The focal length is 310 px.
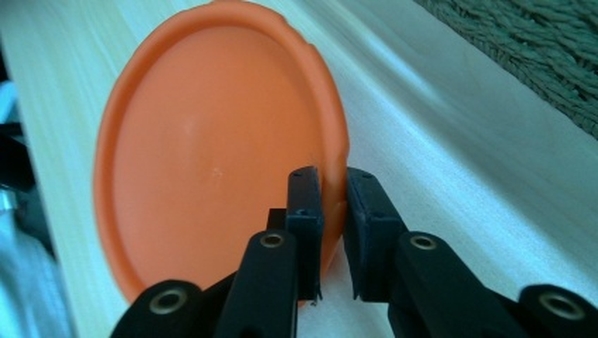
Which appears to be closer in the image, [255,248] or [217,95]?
[255,248]

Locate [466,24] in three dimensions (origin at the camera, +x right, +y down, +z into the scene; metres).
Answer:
(0.078, -0.067, 0.141)

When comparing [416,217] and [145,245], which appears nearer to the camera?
[416,217]

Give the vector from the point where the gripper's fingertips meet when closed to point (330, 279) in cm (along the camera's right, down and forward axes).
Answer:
(0.5, 4.2, 2.2)

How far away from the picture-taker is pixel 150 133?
17.5 cm

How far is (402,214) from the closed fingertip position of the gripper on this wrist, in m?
0.04

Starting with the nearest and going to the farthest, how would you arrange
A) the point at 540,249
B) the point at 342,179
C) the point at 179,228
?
1. the point at 342,179
2. the point at 540,249
3. the point at 179,228

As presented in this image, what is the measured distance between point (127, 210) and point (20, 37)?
22.4cm

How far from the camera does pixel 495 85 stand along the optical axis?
0.14 meters

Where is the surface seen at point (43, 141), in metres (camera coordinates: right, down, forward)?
(-0.183, -0.020, 0.217)

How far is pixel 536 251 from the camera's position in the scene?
11.6cm

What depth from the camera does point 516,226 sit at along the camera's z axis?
121 mm

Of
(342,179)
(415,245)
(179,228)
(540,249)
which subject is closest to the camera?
(415,245)

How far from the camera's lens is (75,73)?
0.752 ft

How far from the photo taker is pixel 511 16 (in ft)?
0.39

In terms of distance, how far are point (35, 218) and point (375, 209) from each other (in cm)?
33.3

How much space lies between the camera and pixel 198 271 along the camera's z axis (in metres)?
0.14

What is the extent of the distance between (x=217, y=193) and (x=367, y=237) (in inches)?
3.87

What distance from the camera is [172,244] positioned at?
0.505 feet

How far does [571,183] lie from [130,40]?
0.889ft

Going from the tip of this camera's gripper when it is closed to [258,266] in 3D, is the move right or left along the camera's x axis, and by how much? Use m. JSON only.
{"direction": "left", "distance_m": 0.017}

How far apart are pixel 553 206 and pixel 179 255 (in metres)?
0.16

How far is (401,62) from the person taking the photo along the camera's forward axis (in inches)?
6.12

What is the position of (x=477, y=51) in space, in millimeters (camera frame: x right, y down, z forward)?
(86, -56, 146)

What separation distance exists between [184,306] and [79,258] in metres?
0.17

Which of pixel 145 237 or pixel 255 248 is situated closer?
pixel 255 248

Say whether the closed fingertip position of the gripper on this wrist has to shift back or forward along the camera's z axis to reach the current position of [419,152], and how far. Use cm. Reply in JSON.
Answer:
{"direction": "forward", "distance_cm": 2.8}
